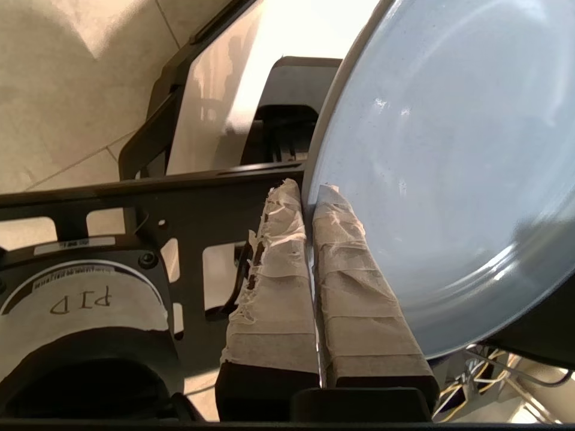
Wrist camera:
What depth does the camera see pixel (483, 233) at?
The distance from the camera to pixel (483, 233) is 21.7 centimetres.
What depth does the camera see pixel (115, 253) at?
The distance from the camera to pixel (115, 253) is 20.3 centimetres.
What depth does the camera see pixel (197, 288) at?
The distance from the camera to pixel (197, 288) is 25.5 centimetres.
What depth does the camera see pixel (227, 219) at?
The distance from the camera to pixel (227, 219) is 24.7 centimetres.
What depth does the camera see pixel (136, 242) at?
The distance from the camera to pixel (136, 242) is 21.8 centimetres.
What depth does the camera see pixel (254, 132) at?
The distance from the camera to pixel (254, 132) is 49.4 centimetres.
